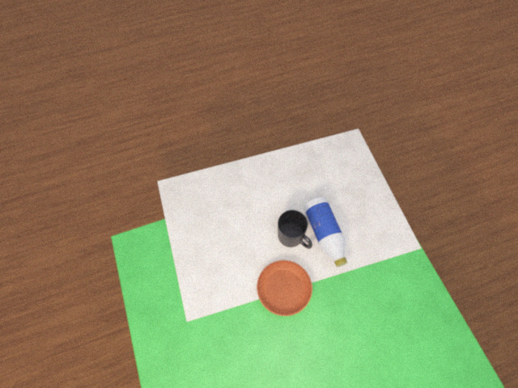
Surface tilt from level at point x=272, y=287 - 0°
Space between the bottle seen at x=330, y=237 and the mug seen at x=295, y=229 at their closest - 0.02 m
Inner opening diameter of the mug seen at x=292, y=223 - 0.07 m
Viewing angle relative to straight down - 27°
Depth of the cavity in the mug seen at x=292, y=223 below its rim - 0.07 m
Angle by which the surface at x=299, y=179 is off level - 0°
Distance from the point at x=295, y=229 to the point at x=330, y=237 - 0.10 m
